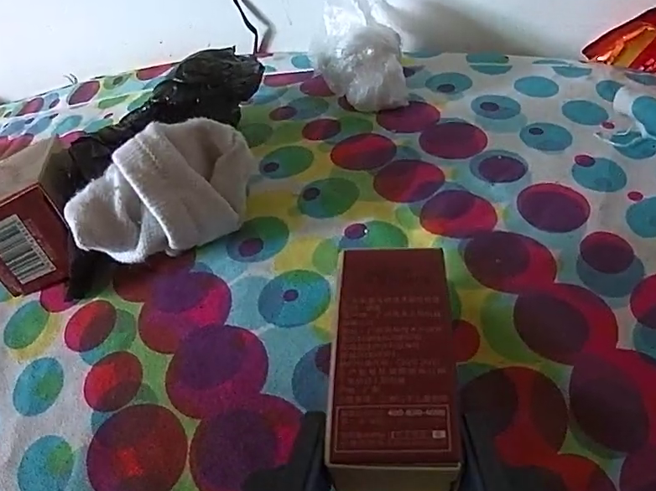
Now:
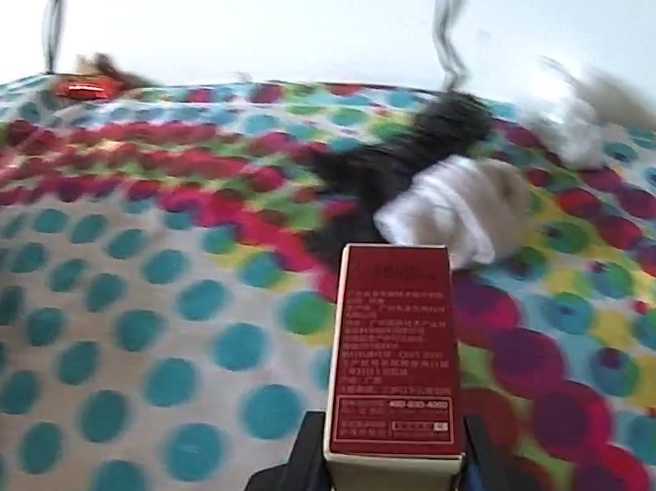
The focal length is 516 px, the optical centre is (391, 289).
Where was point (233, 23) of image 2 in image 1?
[51, 27]
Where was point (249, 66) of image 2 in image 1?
[77, 67]
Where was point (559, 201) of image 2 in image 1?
[334, 153]
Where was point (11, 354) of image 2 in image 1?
out of view
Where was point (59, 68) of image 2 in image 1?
out of view
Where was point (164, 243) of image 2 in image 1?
out of view
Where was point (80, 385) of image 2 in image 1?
out of view
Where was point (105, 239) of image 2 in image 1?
out of view
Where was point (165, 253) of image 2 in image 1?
out of view
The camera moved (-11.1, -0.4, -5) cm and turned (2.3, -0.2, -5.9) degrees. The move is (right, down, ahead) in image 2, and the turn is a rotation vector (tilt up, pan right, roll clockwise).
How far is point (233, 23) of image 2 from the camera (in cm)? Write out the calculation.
Match in image 1: (51, 27)
Lens distortion: too large to triangulate
Depth: about 34.7 cm
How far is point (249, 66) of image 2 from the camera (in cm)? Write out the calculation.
Match in image 1: (77, 67)
Lens distortion: too large to triangulate
Depth: about 37.3 cm
